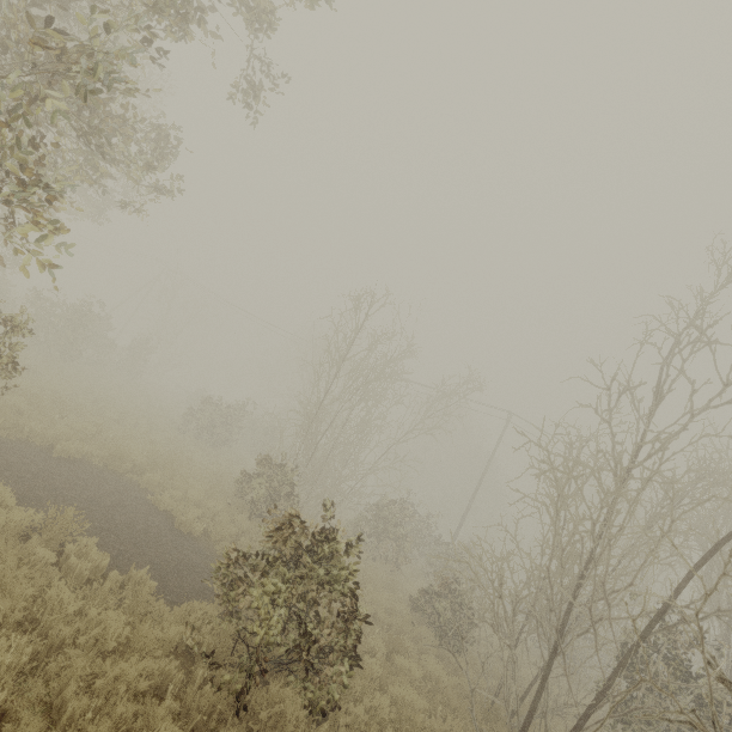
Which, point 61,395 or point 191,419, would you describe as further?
point 191,419

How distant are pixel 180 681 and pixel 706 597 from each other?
6213 mm

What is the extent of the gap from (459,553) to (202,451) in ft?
47.5

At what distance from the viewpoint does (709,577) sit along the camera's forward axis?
505 inches

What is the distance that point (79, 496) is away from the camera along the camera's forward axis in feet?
28.9

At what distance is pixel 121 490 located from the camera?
34.3ft

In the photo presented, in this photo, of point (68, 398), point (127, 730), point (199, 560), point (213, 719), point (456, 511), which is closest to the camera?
point (127, 730)

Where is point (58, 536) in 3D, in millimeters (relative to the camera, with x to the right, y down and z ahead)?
(-5195, 2885, 6426)

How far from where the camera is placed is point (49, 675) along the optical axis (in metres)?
4.35

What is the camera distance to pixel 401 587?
16.4 m

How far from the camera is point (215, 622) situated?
21.8ft

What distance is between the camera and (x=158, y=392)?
32.1 meters

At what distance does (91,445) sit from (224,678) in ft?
30.7

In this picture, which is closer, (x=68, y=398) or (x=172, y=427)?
(x=68, y=398)

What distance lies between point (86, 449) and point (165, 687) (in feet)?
27.0

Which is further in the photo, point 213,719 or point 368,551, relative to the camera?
point 368,551

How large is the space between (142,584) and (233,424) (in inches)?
718

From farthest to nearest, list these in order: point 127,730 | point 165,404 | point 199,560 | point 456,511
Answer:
point 456,511
point 165,404
point 199,560
point 127,730
